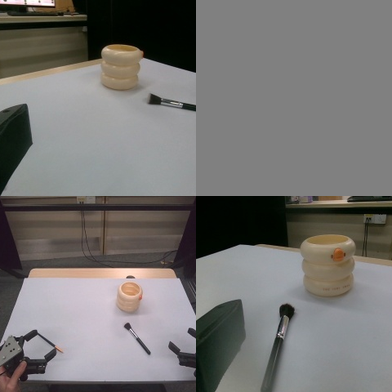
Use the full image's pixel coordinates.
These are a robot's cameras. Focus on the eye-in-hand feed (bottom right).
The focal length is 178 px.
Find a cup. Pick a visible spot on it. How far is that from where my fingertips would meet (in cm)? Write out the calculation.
Where the fingertips would meet: at (327, 303), depth: about 11.2 cm
Cup: at (328, 264), depth: about 31.1 cm
Forward = object depth - fingertip depth = 31.1 - 11.2 = 19.9 cm
Right of the fingertips: about 1.8 cm
Down from the fingertips: about -5.7 cm
Distance = sqrt(forward^2 + right^2 + down^2) = sqrt(19.9^2 + 1.8^2 + (-5.7)^2) = 20.8 cm
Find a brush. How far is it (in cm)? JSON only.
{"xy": [277, 344], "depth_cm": 23.2}
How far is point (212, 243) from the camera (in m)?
1.19
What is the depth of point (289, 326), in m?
0.28
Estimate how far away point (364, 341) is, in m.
0.24
